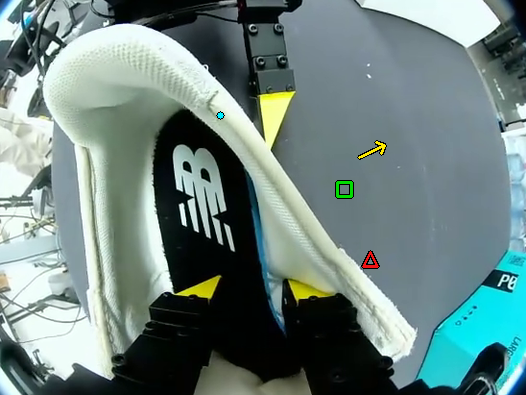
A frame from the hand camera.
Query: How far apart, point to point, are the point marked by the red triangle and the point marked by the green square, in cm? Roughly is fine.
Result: 6
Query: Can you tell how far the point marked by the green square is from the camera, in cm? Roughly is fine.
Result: 14
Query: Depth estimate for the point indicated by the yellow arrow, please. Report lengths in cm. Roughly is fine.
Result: 14
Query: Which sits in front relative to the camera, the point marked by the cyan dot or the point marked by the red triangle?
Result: point marked by the cyan dot
